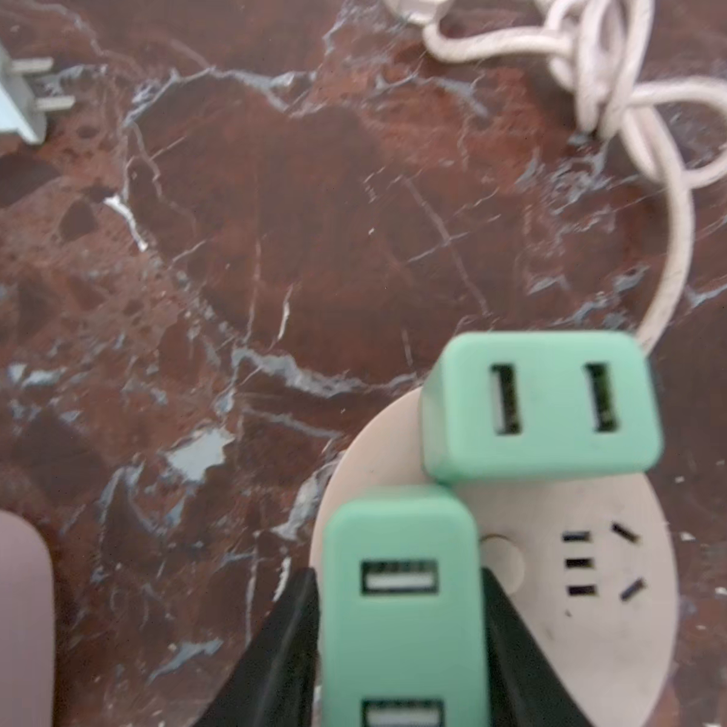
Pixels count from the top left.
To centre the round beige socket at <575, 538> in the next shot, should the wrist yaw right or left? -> right
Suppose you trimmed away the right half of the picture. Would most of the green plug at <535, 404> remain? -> no
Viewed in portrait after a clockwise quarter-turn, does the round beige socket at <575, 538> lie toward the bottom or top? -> bottom
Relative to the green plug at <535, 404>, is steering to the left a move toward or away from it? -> away from
